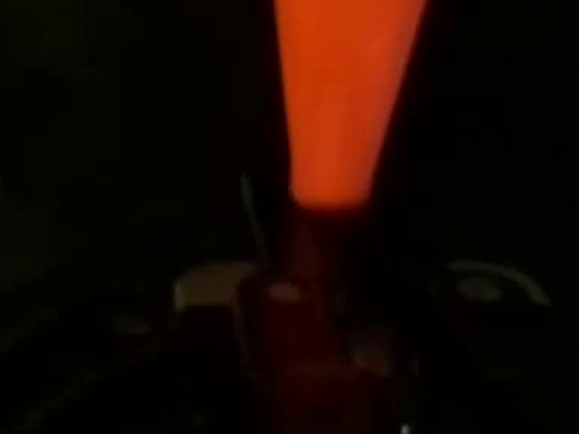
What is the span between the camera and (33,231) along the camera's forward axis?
234 mm

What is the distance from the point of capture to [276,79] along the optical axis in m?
0.23

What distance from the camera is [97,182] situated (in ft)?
0.76

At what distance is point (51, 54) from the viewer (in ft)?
0.72

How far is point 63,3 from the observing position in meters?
0.22

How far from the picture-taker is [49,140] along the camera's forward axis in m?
0.23

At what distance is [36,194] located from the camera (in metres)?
0.23

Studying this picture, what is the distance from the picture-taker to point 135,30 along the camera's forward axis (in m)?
0.22

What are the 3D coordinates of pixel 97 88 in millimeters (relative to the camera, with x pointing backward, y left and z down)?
(-224, 40, -27)

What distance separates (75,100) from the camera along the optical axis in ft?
0.74
